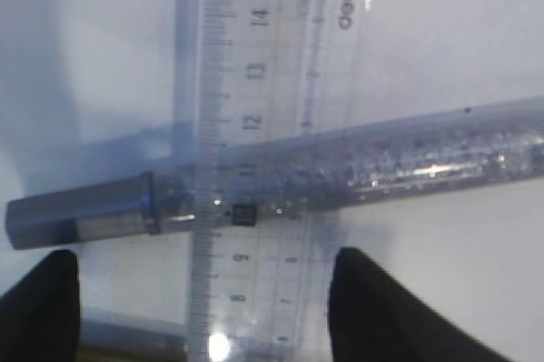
Input: Which way, and how far, should the hand shift sideways to be centered on the silver glitter glue pen at <487, 144>? No need to be exact. Tell me briefly.
Output: Should be 6 cm right.
Input: gripper cam: up or down to line up with the silver glitter glue pen at <487, 144>? Tell me briefly.
Output: Head up to aim at the silver glitter glue pen at <487, 144>.
